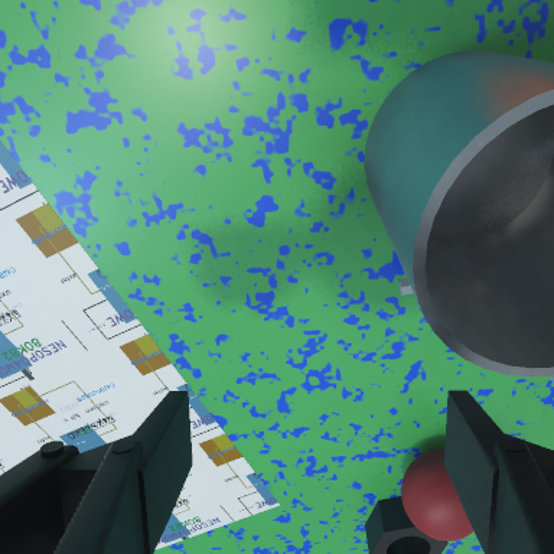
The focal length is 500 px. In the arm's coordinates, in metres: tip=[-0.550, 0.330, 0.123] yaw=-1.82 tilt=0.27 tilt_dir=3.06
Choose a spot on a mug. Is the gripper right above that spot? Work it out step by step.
Mug: pixel (535, 207)
Where the gripper would land: (308, 283)
Error right in the image ≈ 0.090 m
Error up in the image ≈ 0.036 m
Image right, in the arm's axes = (cos(yaw), sin(yaw)) = (cos(-1.82), sin(-1.82)) = (-0.247, -0.969)
Image up, in the arm's axes = (-sin(yaw), cos(yaw)) = (0.969, -0.247)
Move = error right × image right + error up × image up = 0.090 × (-0.247, -0.969) + 0.036 × (0.969, -0.247) = (0.013, -0.096) m
New position = tip + move = (-0.550, 0.330) + (0.013, -0.096) = (-0.537, 0.234) m
Distance to move = √(0.013² + (-0.096)²) = 0.097 m
Lined up (within 0.02 m)? 0.097 ≥ 0.02, so no
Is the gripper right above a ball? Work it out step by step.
Ball: pixel (433, 498)
Where the gripper would land: (308, 283)
Error right in the image ≈ 0.057 m
Error up in the image ≈ -0.099 m
Image right, in the arm's axes = (cos(yaw), sin(yaw)) = (cos(-1.82), sin(-1.82)) = (-0.247, -0.969)
Image up, in the arm's axes = (-sin(yaw), cos(yaw)) = (0.969, -0.247)
Move = error right × image right + error up × image up = 0.057 × (-0.247, -0.969) + (-0.099) × (0.969, -0.247) = (-0.110, -0.031) m
New position = tip + move = (-0.550, 0.330) + (-0.110, -0.031) = (-0.660, 0.299) m
Distance to move = √((-0.110)² + (-0.031)²) = 0.114 m
Lined up (within 0.02 m)? 0.114 ≥ 0.02, so no
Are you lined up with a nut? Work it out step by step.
Nut: pixel (396, 525)
Where the gripper would land: (308, 283)
Error right in the image ≈ 0.045 m
Error up in the image ≈ -0.141 m
Image right, in the arm's axes = (cos(yaw), sin(yaw)) = (cos(-1.82), sin(-1.82)) = (-0.247, -0.969)
Image up, in the arm's axes = (-sin(yaw), cos(yaw)) = (0.969, -0.247)
Move = error right × image right + error up × image up = 0.045 × (-0.247, -0.969) + (-0.141) × (0.969, -0.247) = (-0.148, -0.009) m
New position = tip + move = (-0.550, 0.330) + (-0.148, -0.009) = (-0.698, 0.321) m
Distance to move = √((-0.148)² + (-0.009)²) = 0.148 m
Lined up (within 0.02 m)? 0.148 ≥ 0.02, so no
